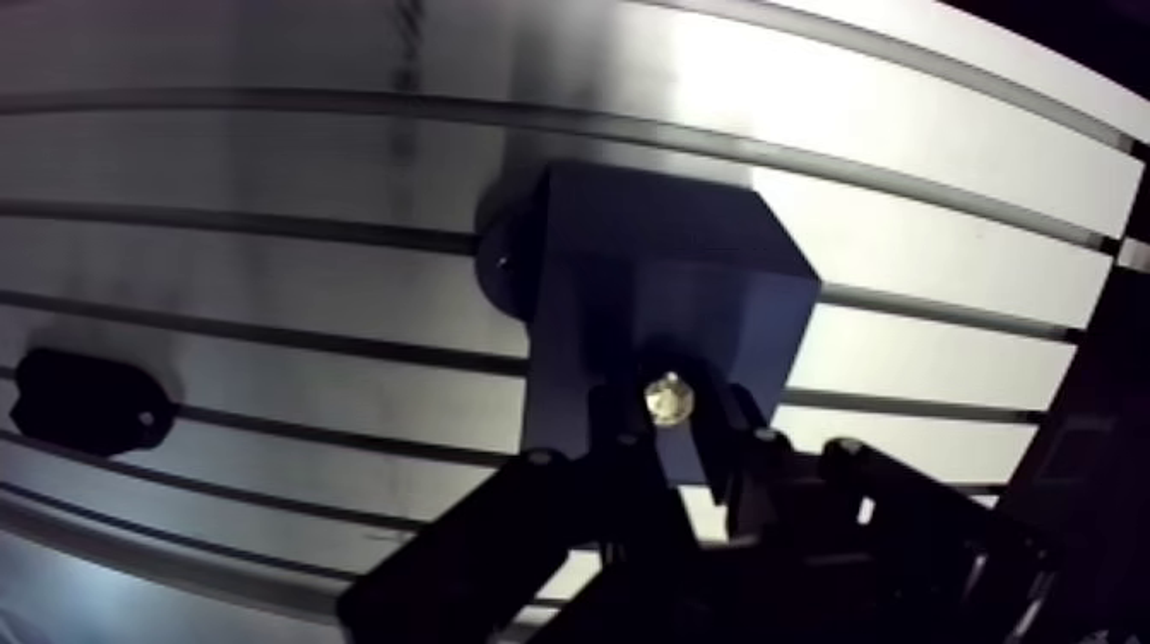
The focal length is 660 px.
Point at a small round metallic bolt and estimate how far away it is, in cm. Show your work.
Position in the image: (668, 394)
Edges: (659, 379), (680, 421)
Apparent size = √((680 − 659)² + (421 − 379)²) = 47 px
Physical size ≈ 1.3 cm
Depth = focal length × physical size ÷ apparent size = 660 × 1.3 ÷ 47 = 18.3 cm
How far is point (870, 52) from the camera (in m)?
0.21
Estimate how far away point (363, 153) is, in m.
0.22
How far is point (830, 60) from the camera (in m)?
0.20
